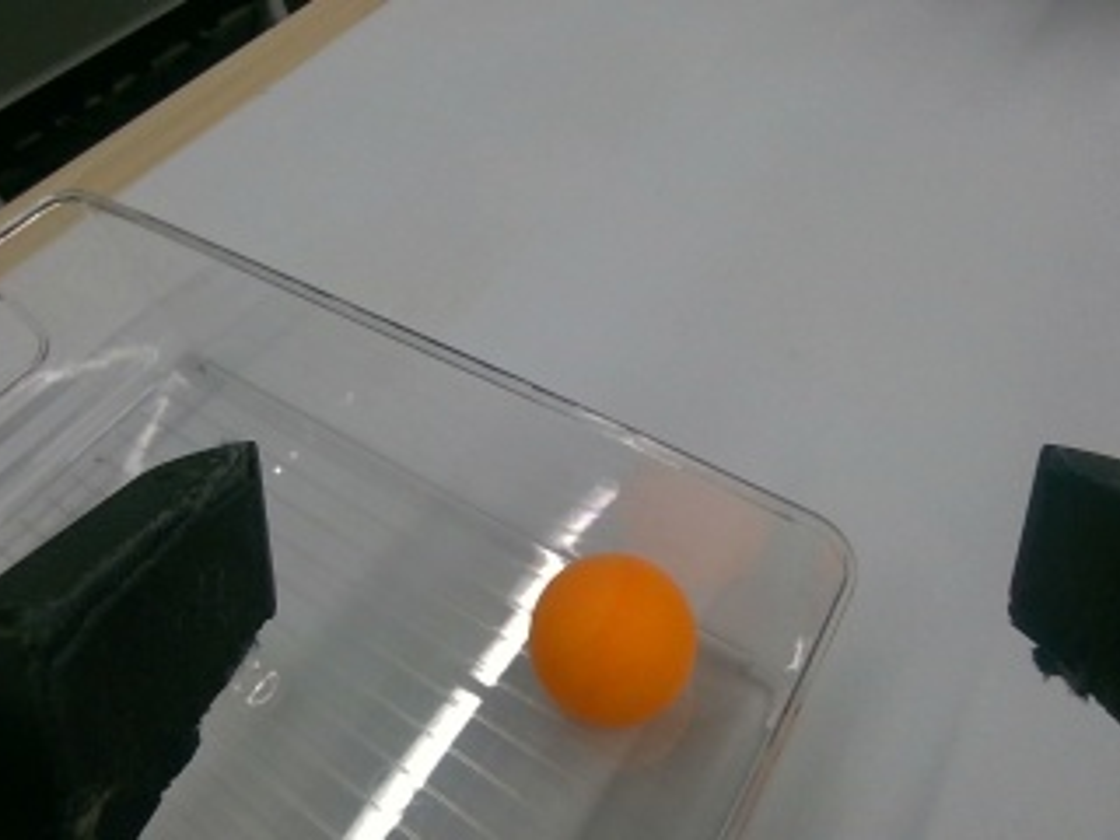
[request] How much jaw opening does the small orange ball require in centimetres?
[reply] The small orange ball measures 3.9 centimetres across.
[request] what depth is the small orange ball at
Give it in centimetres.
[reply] The depth of the small orange ball is 17.2 centimetres.
